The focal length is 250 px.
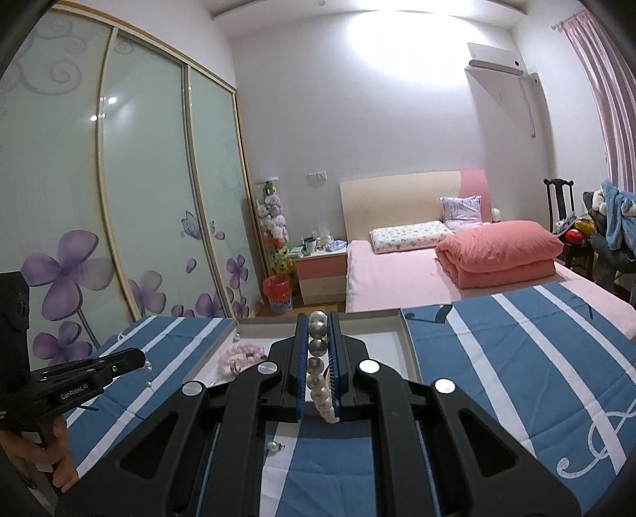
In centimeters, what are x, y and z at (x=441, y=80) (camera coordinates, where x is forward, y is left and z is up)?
(176.6, -125.4, 181.1)

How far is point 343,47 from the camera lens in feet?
5.968

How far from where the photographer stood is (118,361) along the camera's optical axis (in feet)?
0.476

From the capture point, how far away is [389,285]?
1.311 m

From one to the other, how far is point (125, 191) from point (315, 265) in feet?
5.170

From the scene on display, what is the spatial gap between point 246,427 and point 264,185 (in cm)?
235.3

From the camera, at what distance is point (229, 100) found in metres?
1.993

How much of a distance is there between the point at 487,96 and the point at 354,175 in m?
1.811

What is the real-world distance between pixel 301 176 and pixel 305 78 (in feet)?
3.480

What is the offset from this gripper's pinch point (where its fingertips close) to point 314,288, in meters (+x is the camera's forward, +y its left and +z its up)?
(2.053, 0.031, -0.235)

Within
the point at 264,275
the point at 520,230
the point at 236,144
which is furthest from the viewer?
the point at 264,275

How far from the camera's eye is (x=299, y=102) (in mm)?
2064

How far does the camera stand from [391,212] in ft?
7.084

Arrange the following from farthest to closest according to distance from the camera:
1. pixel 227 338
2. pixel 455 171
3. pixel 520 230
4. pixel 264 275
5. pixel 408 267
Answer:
1. pixel 264 275
2. pixel 455 171
3. pixel 408 267
4. pixel 520 230
5. pixel 227 338

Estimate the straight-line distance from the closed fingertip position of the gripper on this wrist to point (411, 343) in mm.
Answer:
242

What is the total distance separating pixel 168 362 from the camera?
15.49 inches

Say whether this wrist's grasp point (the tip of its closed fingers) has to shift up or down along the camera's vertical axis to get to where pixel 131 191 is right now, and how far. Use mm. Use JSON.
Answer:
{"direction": "up", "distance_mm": 377}

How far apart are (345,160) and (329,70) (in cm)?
98.8

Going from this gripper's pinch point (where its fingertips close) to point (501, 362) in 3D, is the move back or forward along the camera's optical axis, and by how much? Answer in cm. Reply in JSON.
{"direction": "forward", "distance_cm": 12.9}

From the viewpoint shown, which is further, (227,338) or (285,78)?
(285,78)

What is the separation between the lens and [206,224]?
1.590 meters

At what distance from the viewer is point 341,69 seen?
1.905 meters

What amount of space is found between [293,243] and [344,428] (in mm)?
2262

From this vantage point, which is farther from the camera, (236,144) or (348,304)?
(236,144)

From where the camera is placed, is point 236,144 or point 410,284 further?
point 236,144

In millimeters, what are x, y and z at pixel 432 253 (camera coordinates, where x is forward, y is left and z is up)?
(1626, -820, 32)

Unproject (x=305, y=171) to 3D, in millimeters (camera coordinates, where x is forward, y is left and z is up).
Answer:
(2247, 112, 832)
